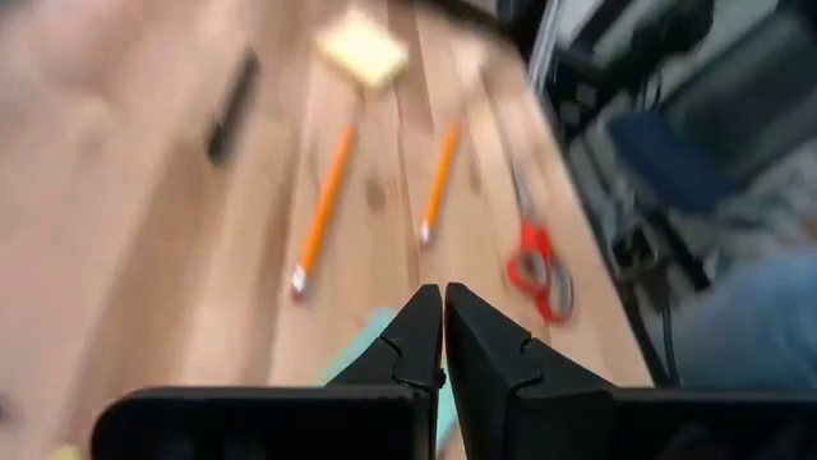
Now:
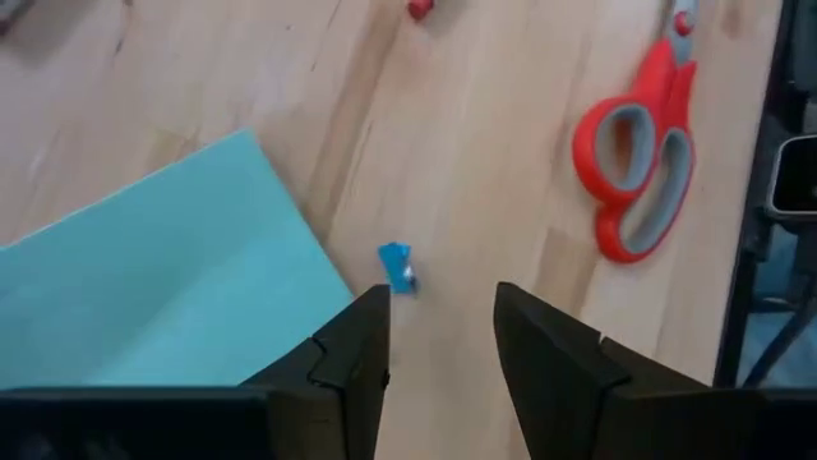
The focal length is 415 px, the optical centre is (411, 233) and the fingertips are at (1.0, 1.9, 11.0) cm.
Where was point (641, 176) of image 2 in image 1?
[544, 278]
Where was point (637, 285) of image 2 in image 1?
[575, 335]
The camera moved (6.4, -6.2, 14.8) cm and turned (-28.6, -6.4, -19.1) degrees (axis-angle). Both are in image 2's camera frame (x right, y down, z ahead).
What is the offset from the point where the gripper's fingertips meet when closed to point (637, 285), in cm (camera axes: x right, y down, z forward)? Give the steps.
Same point in image 1: (575, 335)
Lens distortion: small
Without the rotation = (575, 335) rotated by (28.6, 6.4, 19.1) degrees = (616, 185)
Shift in y = 185 - 285 = -100 px
Pixels from centre = 185 - 233 = -48 px
Depth = (focal length * move down - pixels from centre * move ahead) / shift = (415 * (-6.2) - (-48) * 14.8) / (-100) = (-2573 - (-710.4)) / (-100) = -1862.6 / (-100) = 18.6 cm
Right of the camera = (x - centre x) * depth / focal length = (637 - 411) * 18.6 / 415 = 10.1 cm
Down from the camera = (y - centre y) * depth / focal length = (285 - 233) * 18.6 / 415 = 2.3 cm
Offset = (right, down, depth) - fingertips = (10.1, 2.3, 18.6) - (1.0, 1.9, 11.0) = (9.1, 0.4, 7.6) cm
Between the fingers? no
